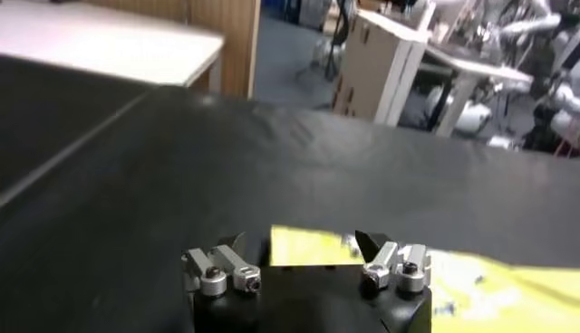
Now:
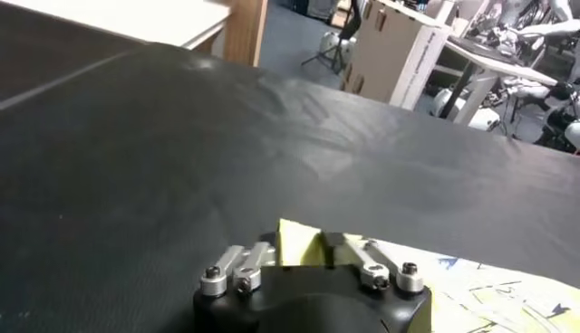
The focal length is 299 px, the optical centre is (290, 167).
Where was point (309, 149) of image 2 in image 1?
[298, 169]
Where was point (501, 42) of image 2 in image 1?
[484, 42]
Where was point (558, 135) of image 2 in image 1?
[546, 126]
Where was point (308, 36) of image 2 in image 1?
[301, 46]
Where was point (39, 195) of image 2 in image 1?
[98, 223]
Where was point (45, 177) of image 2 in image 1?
[100, 210]
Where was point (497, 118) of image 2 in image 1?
[489, 112]
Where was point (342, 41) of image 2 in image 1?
[333, 48]
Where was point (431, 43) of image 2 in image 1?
[410, 56]
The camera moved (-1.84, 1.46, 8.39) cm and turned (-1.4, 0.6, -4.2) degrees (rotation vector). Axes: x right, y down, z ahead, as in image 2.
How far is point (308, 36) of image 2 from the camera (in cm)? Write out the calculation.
Match in image 1: (301, 46)
Lens distortion: small
Corrected for the turn = (301, 46) rotated by (1.4, -0.6, 4.2) degrees = (307, 39)
Shift in y = 39 - 36 = 3 px, too small to triangulate
Depth by eye: about 451.1 cm
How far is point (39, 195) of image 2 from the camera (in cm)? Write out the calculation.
Match in image 1: (98, 223)
Lens distortion: small
Corrected for the turn = (98, 223) rotated by (1.4, -0.6, 4.2) degrees = (91, 201)
Shift in x = 91 - 39 = 52 px
Pixels from centre = 91 - 290 = -199 px
Depth = (focal length * move right - pixels from centre * move ahead) / shift = (299 * (-1.84) - (-199) * 8.39) / 52 = (-550.16 - (-1669.61)) / 52 = 1119.45 / 52 = 21.5 cm
